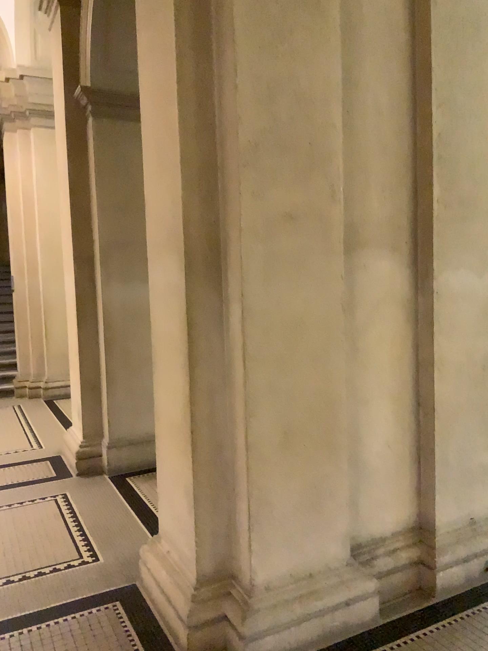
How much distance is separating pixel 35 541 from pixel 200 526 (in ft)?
5.07

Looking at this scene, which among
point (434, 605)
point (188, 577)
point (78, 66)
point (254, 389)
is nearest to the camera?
point (254, 389)

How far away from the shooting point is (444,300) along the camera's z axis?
9.06ft

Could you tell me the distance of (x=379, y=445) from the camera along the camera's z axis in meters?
2.75

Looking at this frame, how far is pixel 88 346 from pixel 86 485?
1158mm

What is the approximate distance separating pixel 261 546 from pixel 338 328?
1028 mm

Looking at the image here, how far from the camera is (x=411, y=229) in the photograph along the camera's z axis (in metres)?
2.78

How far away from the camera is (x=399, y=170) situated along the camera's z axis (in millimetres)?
2732

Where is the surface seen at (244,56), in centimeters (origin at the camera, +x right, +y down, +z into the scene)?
(0, -107, 220)

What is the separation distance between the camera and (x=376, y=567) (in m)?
2.66

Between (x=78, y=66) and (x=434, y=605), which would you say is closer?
(x=434, y=605)

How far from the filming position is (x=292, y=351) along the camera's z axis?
237cm

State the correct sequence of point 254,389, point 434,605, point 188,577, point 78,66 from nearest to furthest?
point 254,389 < point 188,577 < point 434,605 < point 78,66

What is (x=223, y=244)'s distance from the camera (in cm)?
234

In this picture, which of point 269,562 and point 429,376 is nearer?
point 269,562

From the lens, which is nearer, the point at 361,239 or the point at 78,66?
the point at 361,239

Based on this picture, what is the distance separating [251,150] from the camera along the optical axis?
7.33 ft

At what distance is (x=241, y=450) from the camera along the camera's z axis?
2.29 m

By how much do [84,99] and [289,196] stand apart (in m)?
2.84

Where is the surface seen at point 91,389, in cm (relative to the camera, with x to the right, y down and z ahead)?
(-133, 62, 474)

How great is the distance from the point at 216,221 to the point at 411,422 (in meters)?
1.48

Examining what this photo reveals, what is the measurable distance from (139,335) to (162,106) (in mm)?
2745

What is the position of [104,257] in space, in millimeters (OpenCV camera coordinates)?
(-1181, -523, 4602)
